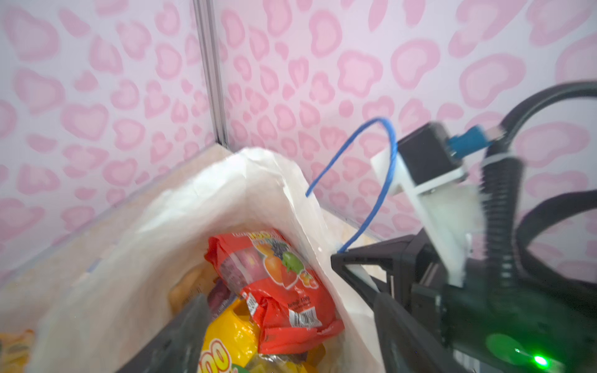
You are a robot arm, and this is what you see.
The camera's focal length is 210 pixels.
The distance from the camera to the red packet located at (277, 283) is 25cm.
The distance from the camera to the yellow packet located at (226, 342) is 22cm.
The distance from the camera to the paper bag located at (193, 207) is 25cm.
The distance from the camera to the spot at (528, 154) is 34cm.
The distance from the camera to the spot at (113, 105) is 43cm.
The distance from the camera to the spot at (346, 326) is 26cm.
